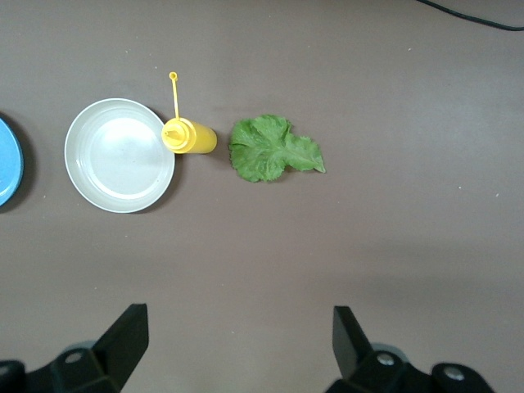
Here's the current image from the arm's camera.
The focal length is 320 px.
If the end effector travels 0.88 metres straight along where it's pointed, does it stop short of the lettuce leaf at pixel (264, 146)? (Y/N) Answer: N
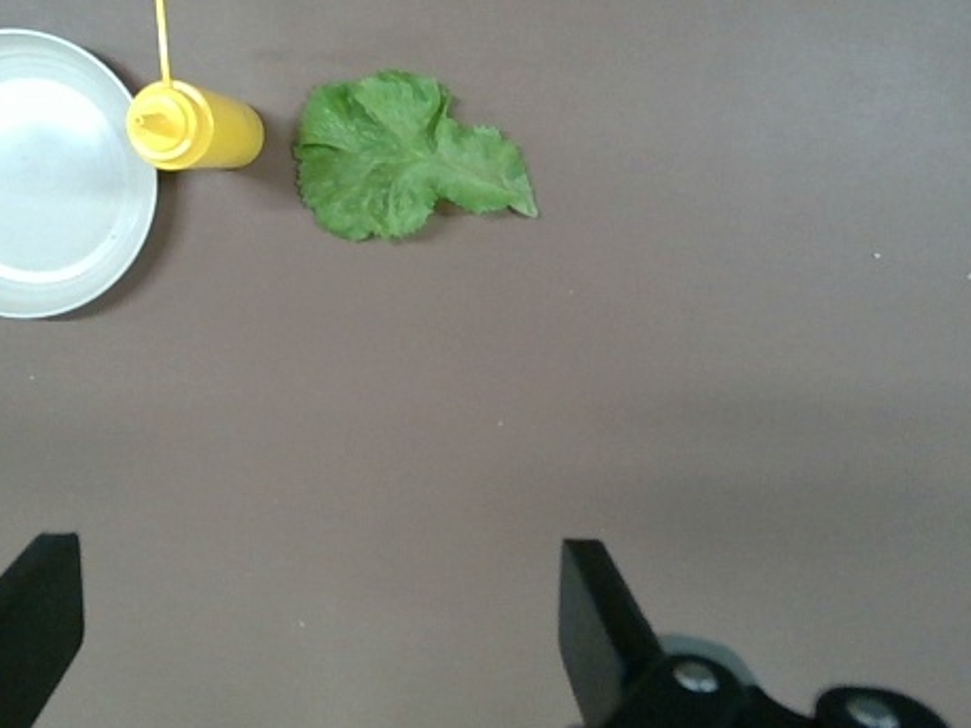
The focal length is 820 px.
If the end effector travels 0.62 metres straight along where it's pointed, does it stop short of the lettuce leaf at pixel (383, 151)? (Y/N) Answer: N
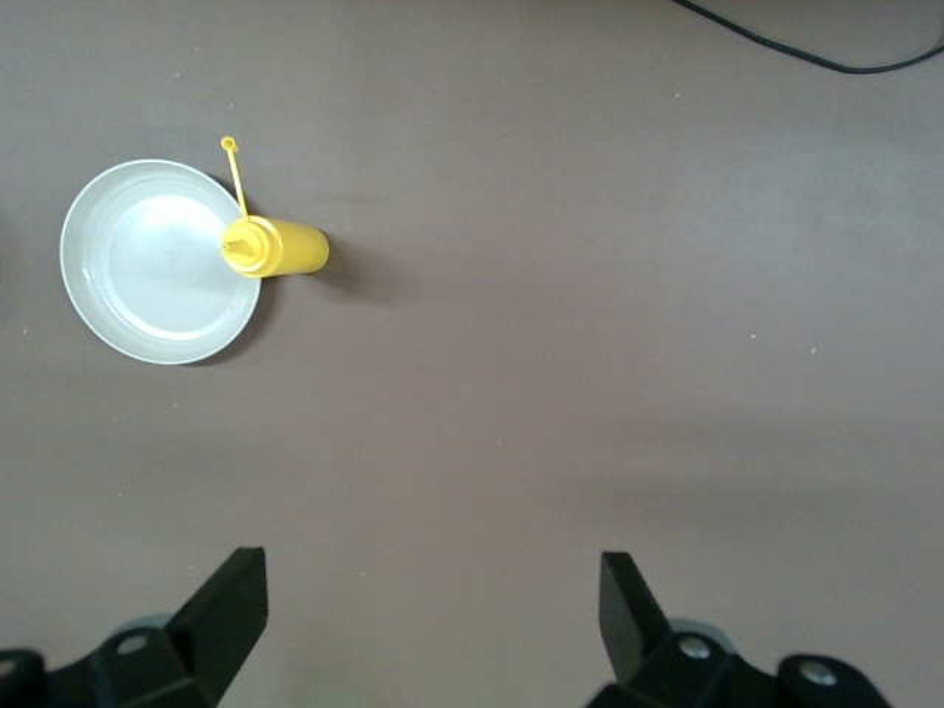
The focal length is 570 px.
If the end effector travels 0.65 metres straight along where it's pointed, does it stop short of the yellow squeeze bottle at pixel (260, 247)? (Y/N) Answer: N
